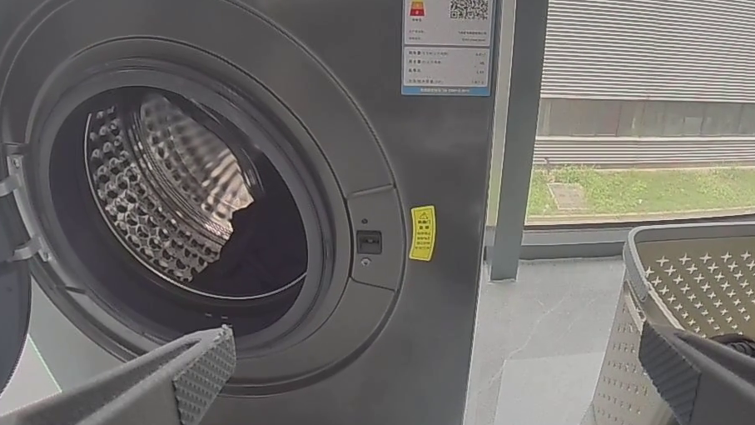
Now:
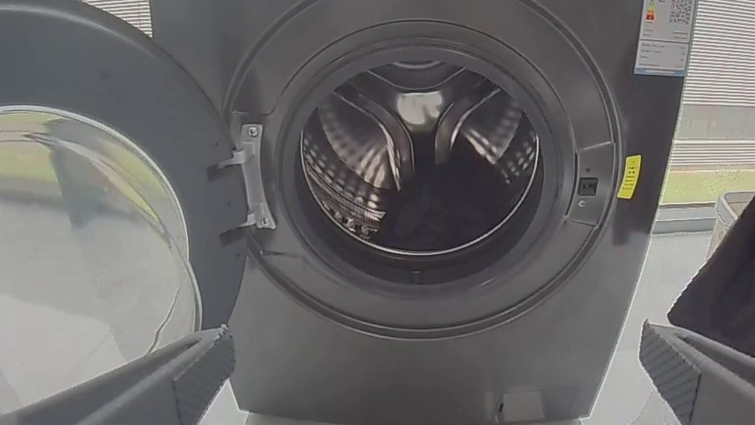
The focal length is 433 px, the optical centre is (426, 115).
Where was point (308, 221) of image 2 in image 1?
[79, 256]
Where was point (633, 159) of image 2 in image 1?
[424, 211]
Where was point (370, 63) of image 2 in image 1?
[98, 87]
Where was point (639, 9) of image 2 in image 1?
[398, 1]
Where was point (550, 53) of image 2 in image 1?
[280, 71]
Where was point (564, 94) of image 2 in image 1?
[311, 124]
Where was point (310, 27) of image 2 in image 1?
[37, 53]
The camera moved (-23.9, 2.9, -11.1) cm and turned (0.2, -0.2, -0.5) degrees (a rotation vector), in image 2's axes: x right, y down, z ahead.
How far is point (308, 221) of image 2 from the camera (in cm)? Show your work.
In image 1: (79, 256)
Lens distortion: too large to triangulate
Depth ≈ 50.1 cm
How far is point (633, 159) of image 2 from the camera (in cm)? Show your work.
In image 1: (424, 211)
Lens distortion: too large to triangulate
Depth ≈ 46.9 cm
